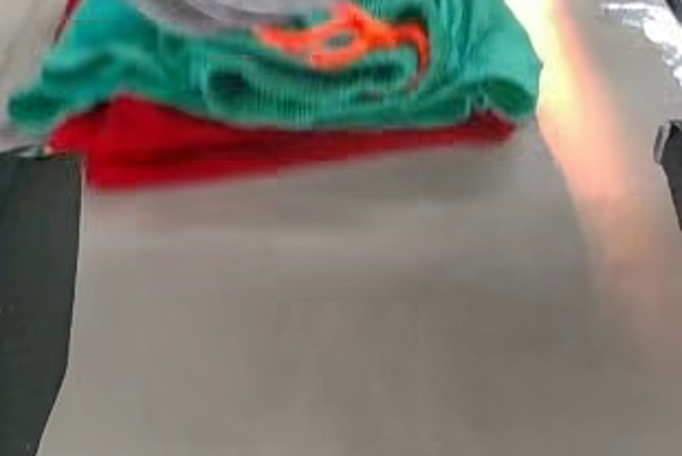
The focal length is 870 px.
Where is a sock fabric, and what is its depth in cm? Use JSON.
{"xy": [133, 142], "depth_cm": 39.6}
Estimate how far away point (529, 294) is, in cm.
32.8
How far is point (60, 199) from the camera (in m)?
0.092
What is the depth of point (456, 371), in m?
0.301
